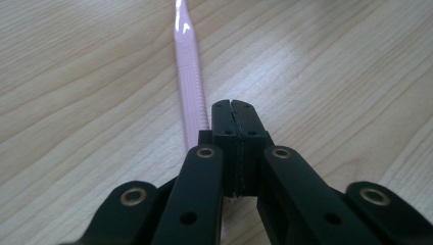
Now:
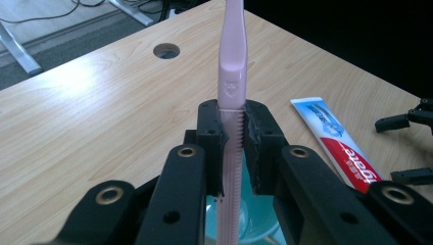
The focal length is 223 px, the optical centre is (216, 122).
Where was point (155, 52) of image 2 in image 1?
out of view
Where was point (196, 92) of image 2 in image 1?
out of view
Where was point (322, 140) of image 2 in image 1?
out of view
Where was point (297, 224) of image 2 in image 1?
on the gripper
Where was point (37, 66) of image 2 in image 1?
out of view
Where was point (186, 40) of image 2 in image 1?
out of view
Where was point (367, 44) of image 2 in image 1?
out of view
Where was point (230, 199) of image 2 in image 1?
moved
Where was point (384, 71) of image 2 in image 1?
out of view
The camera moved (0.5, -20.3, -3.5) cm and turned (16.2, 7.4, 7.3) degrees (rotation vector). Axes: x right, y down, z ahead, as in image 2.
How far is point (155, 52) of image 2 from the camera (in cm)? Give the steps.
Match in image 1: out of view, so can't triangulate
Depth ≈ 41.7 cm
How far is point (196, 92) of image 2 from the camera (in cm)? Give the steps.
Match in image 1: out of view, so can't triangulate
Depth ≈ 35.4 cm
